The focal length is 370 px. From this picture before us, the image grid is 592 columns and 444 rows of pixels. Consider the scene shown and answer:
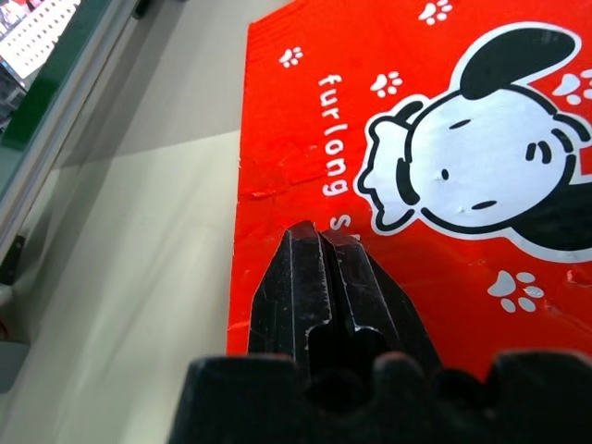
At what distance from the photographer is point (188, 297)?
0.226 m

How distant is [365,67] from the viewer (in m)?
0.151

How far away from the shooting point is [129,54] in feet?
1.330

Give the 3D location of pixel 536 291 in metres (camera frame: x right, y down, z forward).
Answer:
(0.061, 0.018, 0.091)

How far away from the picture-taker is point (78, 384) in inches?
9.54

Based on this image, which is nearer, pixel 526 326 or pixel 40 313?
pixel 526 326

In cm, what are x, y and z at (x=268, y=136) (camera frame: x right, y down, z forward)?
(-1.0, -3.8, 16.3)

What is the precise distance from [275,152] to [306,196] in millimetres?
30

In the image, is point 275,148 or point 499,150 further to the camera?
point 275,148

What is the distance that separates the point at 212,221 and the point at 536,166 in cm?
18.5

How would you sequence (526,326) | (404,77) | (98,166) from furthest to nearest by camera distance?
1. (98,166)
2. (404,77)
3. (526,326)

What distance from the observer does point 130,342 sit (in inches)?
9.22

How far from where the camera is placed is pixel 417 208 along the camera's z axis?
115 mm

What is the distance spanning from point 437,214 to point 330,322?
0.064 m

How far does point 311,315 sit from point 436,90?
0.104 metres

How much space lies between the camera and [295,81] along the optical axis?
169 mm

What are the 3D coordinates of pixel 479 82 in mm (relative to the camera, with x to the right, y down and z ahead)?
(64, -47, 123)

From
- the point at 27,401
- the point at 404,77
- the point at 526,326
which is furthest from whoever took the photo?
the point at 27,401

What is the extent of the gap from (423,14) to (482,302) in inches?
4.59

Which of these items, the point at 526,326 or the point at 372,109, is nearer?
the point at 526,326

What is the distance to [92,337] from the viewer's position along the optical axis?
10.02 inches

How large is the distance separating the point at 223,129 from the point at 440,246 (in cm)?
20.9

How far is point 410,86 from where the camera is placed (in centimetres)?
13.6
